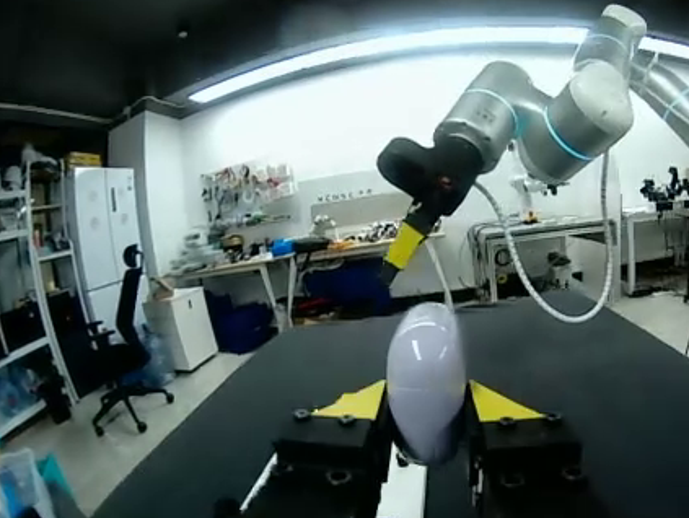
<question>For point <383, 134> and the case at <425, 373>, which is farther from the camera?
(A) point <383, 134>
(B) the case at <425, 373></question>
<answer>(A) point <383, 134></answer>
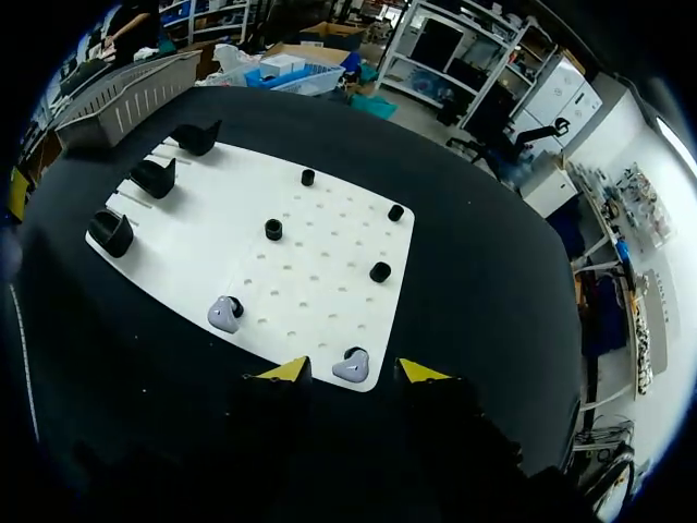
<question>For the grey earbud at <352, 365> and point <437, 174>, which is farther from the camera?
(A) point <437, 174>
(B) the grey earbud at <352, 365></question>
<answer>(A) point <437, 174></answer>
